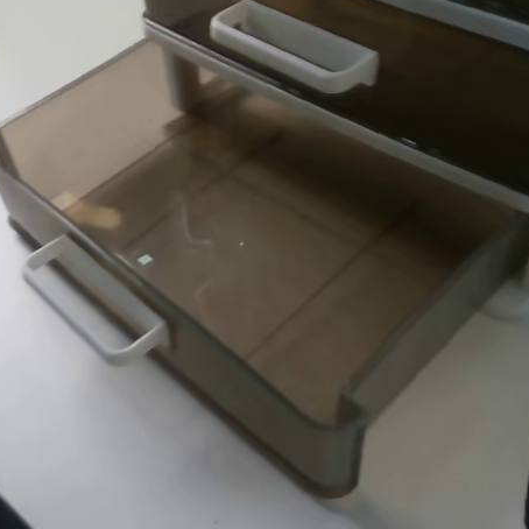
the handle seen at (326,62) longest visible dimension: 10 centimetres
